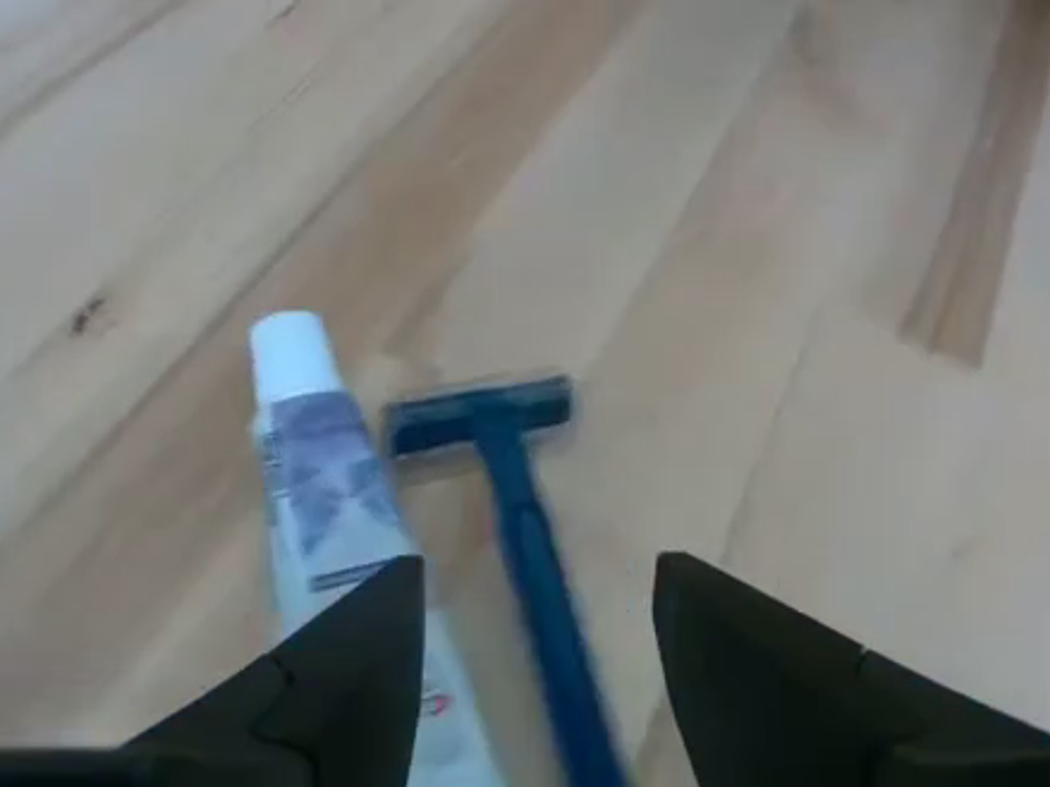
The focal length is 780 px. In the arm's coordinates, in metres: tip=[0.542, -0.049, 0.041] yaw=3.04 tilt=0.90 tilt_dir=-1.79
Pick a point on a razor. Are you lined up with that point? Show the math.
Razor: pixel (529, 558)
Spot straight below the gripper: (499, 656)
Gap right in the picture ≈ 0.006 m
Gap up in the picture ≈ 0.019 m
Picture right, in the arm's axes = (cos(yaw), sin(yaw)) = (cos(3.04), sin(3.04)) = (-0.995, 0.101)
Picture up, in the arm's axes = (-sin(yaw), cos(yaw)) = (-0.101, -0.995)
Move = gap right × picture right + gap up × picture up = 0.006 × (-0.995, 0.101) + 0.019 × (-0.101, -0.995) = (-0.008, -0.018) m
Target = tip + move = (0.542, -0.049) + (-0.008, -0.018) = (0.534, -0.067) m
Distance to move = √((-0.008)² + (-0.018)²) = 0.01970 m
Lined up (within 0.02 m)? 0.01970 < 0.02, so yes
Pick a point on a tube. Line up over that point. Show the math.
Tube: pixel (336, 527)
Spot straight below the gripper: (499, 656)
Gap right in the picture ≈ -0.032 m
Gap up in the picture ≈ 0.018 m
Picture right, in the arm's axes = (cos(yaw), sin(yaw)) = (cos(3.04), sin(3.04)) = (-0.995, 0.101)
Picture up, in the arm's axes = (-sin(yaw), cos(yaw)) = (-0.101, -0.995)
Move = gap right × picture right + gap up × picture up = -0.032 × (-0.995, 0.101) + 0.018 × (-0.101, -0.995) = (0.030, -0.021) m
Target = tip + move = (0.542, -0.049) + (0.030, -0.021) = (0.572, -0.070) m
Distance to move = √(0.030² + (-0.021)²) = 0.037 m
Lined up before the move (within 0.02 m)? 0.037 ≥ 0.02, so no
